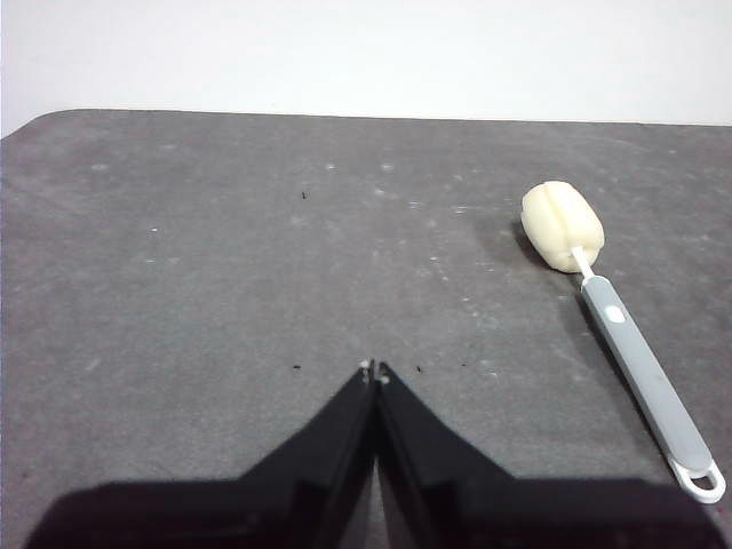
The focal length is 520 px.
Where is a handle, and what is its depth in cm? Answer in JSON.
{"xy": [675, 429], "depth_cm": 26.4}
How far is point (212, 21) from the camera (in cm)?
64.7
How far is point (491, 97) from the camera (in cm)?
72.4
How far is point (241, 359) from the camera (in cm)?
30.5
